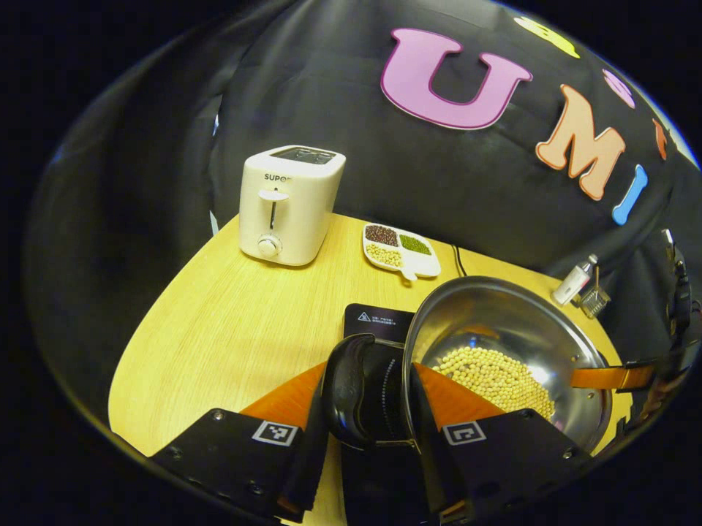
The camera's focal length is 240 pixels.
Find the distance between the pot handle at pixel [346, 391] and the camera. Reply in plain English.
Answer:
From the viewpoint of this photo, the pot handle at pixel [346, 391] is 103 mm away.
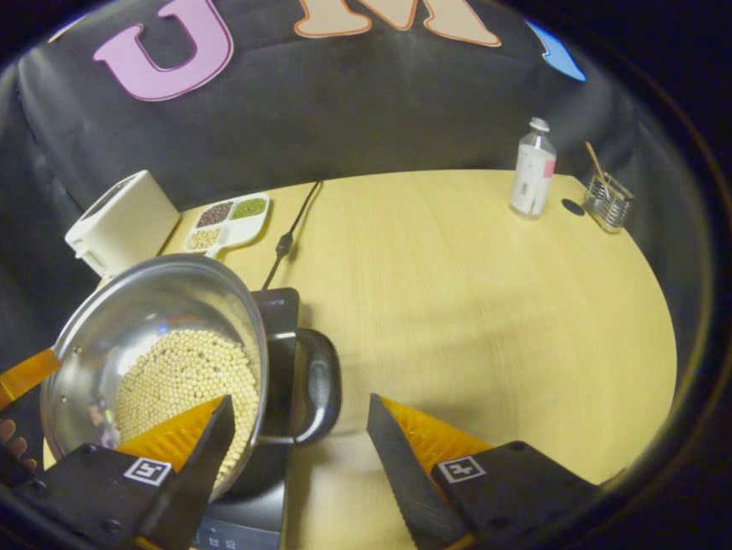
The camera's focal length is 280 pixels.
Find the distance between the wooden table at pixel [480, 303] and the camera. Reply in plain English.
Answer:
From the viewpoint of this photo, the wooden table at pixel [480, 303] is 301 mm away.
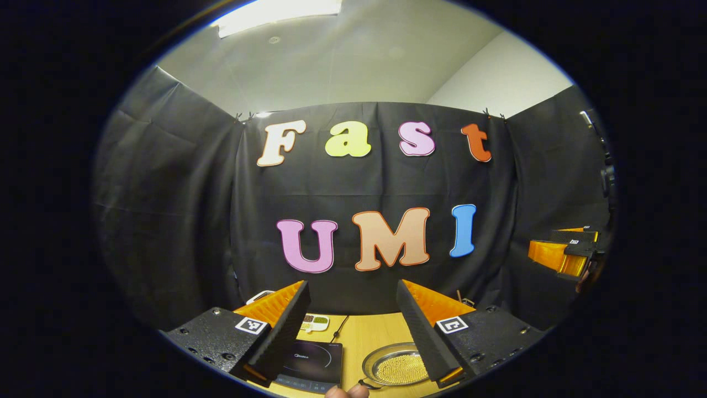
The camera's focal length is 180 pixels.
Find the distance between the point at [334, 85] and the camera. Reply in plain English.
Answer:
From the viewpoint of this photo, the point at [334, 85] is 1722 mm away.
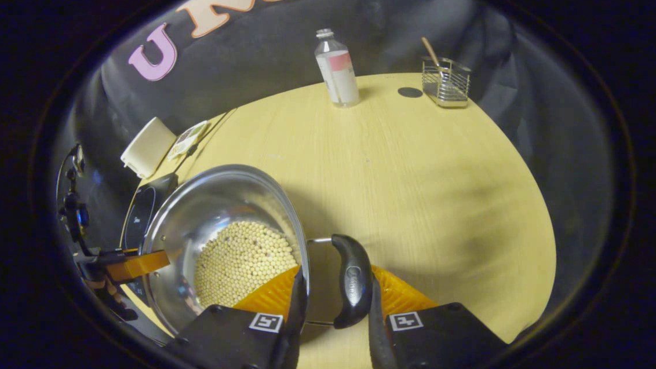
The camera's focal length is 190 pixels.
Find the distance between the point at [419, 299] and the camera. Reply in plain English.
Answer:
From the viewpoint of this photo, the point at [419, 299] is 76 mm away.
